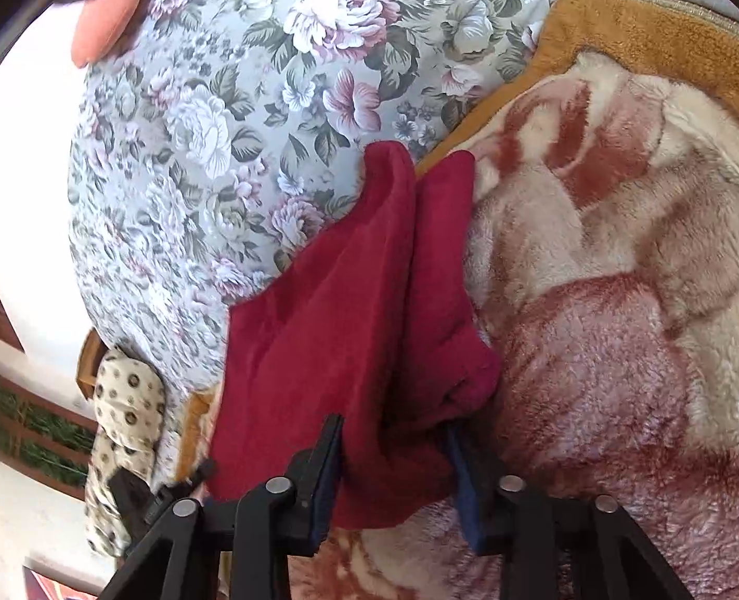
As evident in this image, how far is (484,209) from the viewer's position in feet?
0.514

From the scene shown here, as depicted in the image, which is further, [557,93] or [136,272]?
[136,272]

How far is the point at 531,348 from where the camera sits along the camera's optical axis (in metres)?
0.099

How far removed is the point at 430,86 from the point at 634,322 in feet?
0.852

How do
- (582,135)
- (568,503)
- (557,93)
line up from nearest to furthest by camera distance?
(568,503), (582,135), (557,93)

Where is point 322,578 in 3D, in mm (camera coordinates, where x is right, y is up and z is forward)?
(-29, -145, 121)

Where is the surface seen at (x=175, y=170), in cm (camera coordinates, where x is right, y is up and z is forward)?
(-27.9, 19.6, 37.6)

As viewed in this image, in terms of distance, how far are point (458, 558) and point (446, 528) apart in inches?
0.52

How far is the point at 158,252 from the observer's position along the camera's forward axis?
48.6 cm

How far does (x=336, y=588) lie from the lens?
11.2cm

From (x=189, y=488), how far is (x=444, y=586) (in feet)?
0.958

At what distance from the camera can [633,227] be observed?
0.273ft

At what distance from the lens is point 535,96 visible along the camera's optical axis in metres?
0.153

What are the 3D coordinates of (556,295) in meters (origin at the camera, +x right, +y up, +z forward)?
(0.066, 0.003, 0.100)

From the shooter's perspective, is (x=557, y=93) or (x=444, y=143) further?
(x=444, y=143)

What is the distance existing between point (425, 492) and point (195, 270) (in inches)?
19.31

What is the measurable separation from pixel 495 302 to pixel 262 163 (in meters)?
0.311

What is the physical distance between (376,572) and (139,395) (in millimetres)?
799

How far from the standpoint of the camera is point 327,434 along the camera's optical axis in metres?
0.101

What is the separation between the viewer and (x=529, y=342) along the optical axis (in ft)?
0.331

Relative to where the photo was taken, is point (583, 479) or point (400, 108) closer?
point (583, 479)

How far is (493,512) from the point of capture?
0.200ft

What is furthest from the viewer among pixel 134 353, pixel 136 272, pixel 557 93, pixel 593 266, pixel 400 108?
pixel 134 353
